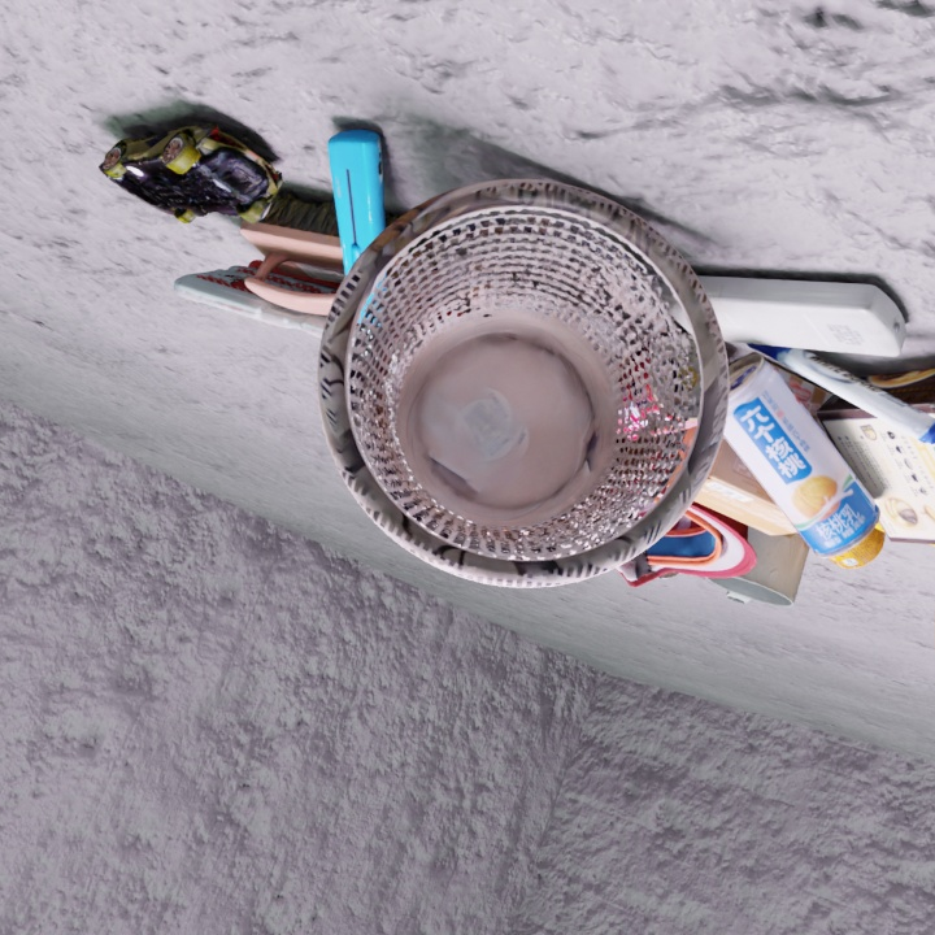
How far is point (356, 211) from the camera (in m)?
0.752
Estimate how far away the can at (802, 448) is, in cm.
77.0
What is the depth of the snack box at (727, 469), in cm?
84.8
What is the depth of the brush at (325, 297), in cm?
81.7
